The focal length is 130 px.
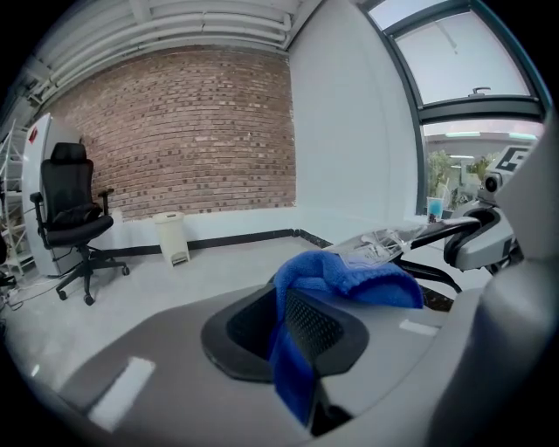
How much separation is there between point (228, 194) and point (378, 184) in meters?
1.25

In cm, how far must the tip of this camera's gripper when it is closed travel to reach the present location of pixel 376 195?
82.8

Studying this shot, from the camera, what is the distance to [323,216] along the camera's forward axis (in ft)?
3.74

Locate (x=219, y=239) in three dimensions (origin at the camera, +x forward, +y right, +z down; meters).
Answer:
(1.257, -0.590, 0.182)

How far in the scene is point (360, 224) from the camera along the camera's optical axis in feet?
2.57

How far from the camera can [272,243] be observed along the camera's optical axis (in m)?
1.35

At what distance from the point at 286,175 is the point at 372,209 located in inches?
39.14

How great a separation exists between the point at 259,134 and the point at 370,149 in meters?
1.08

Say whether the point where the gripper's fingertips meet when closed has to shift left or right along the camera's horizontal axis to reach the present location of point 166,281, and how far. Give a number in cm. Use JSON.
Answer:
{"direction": "left", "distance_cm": 74.0}

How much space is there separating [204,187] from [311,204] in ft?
3.49

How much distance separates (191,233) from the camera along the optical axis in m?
1.16

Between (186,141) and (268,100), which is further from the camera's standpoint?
(268,100)

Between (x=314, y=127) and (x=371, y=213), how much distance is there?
948 millimetres

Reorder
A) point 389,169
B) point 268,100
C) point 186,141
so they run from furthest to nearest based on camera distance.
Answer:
point 268,100 > point 186,141 > point 389,169

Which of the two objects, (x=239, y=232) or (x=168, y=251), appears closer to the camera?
(x=168, y=251)

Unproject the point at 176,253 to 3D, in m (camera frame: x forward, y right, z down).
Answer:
(0.852, -0.778, 0.246)

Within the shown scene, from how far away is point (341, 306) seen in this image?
0.07m

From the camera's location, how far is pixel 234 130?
114.4 centimetres

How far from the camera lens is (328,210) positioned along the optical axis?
1074 mm

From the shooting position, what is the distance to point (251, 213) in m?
1.37

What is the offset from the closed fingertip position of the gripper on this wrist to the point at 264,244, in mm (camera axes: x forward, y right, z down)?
(1185, -149, 178)

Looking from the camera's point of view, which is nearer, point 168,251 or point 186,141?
point 168,251

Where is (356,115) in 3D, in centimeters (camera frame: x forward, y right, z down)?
(68.3, 54.1, -73.3)

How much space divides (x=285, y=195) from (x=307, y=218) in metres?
0.37

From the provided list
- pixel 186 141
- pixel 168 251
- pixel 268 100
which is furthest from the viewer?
pixel 268 100

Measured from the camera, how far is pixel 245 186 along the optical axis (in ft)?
4.29

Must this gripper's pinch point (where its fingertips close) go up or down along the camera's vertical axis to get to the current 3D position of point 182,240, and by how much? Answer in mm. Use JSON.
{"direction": "down", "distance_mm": 92}
